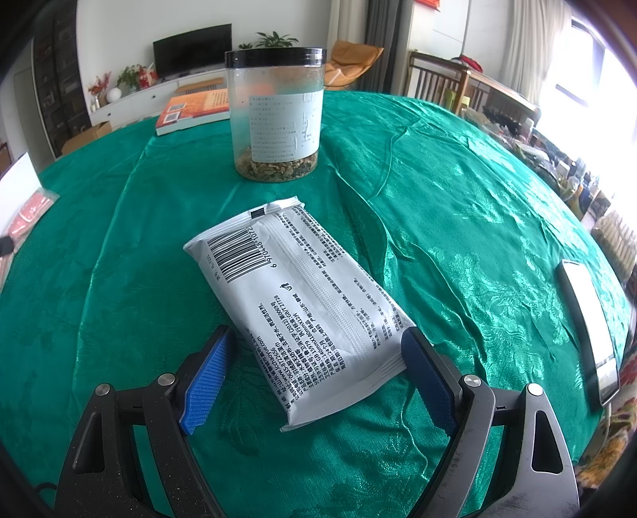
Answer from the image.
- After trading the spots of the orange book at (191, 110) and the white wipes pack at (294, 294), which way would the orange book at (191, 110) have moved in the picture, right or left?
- right
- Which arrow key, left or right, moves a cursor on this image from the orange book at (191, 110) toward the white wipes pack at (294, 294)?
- right
